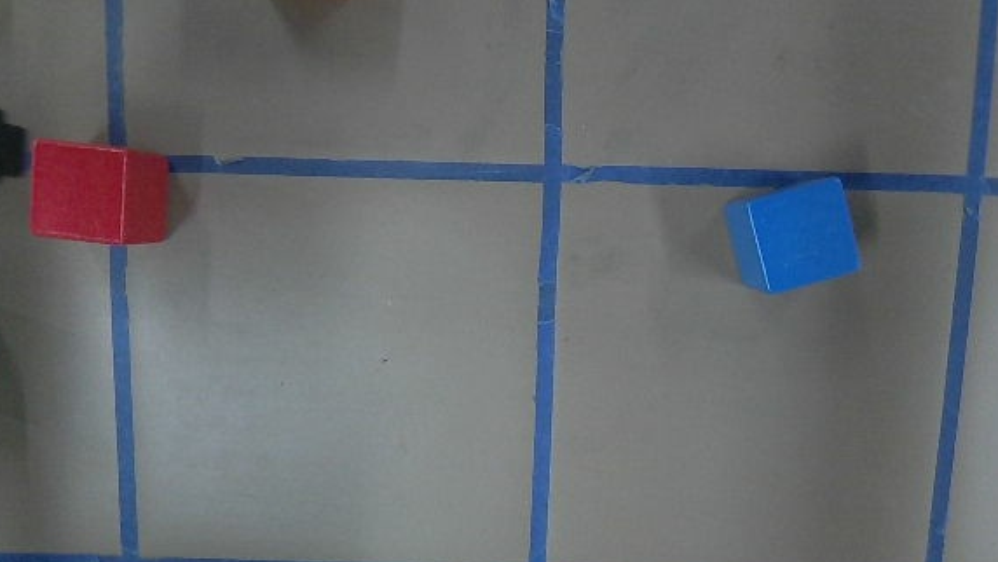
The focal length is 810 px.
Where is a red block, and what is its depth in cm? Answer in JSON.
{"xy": [96, 194], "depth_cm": 40.8}
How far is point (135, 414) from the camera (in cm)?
47.5
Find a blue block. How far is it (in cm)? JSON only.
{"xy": [791, 233], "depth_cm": 41.0}
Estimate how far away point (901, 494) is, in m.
0.479
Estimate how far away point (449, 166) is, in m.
0.455
